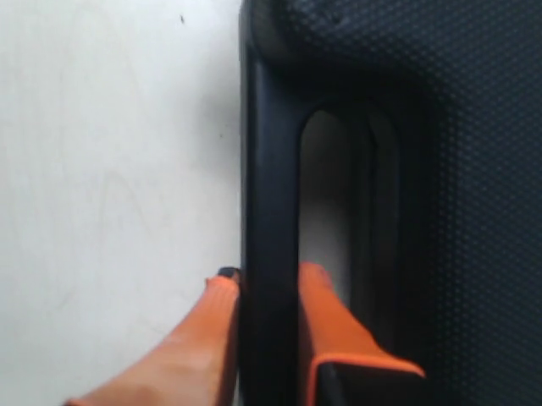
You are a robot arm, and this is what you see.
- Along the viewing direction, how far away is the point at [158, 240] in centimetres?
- Roughly 16.8 cm from the viewpoint.
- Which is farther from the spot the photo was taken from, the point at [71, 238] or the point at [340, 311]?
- Probably the point at [71, 238].
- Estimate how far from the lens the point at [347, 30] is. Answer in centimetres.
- Roughly 9.3 cm.
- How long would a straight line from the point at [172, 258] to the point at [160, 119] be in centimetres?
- 5.6 cm
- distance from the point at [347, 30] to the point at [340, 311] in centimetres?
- I get 6.2 cm.
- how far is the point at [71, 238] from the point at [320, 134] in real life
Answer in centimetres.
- Roughly 10.8 cm.
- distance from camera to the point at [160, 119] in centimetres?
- Maybe 16.7 cm.
